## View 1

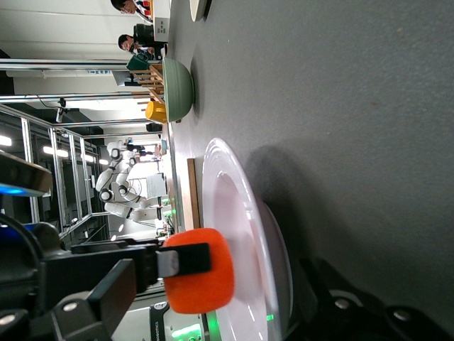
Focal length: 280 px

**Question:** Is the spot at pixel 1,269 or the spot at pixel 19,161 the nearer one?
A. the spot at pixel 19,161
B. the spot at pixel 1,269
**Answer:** B

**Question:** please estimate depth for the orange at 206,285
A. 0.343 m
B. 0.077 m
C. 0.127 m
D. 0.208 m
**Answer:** D

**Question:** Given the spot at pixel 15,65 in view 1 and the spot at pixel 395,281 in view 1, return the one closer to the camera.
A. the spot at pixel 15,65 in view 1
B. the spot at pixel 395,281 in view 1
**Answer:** B

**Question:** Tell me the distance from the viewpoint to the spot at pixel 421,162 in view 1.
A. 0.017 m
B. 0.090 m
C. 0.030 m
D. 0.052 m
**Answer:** B

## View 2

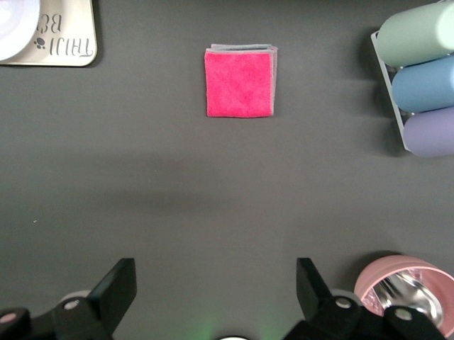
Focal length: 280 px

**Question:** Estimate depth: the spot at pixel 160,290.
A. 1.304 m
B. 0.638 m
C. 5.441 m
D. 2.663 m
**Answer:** B

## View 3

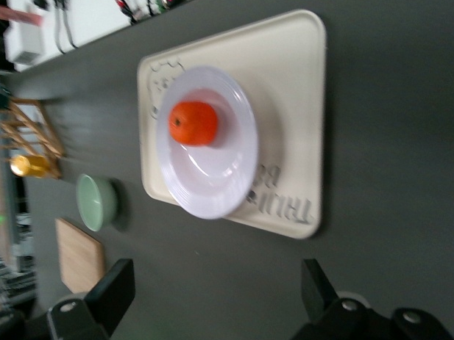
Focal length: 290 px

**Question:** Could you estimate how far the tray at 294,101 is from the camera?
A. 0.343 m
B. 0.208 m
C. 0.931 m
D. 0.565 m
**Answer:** A

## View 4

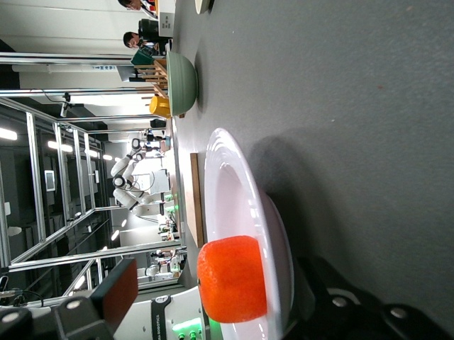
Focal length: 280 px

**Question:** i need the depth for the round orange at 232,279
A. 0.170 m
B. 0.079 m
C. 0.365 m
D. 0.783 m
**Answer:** A

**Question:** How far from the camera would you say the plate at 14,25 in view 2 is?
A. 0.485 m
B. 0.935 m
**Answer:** A

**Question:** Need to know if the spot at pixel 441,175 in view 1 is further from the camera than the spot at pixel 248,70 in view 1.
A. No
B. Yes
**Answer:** A

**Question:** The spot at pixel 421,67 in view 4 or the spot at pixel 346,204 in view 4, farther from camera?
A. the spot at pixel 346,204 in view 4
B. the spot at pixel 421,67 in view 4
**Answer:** A

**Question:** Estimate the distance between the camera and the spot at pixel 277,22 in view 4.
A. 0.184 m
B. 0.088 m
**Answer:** A

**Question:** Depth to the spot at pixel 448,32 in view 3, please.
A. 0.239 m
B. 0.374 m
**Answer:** A

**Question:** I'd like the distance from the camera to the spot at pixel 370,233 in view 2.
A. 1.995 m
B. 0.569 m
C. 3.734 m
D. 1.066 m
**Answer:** B

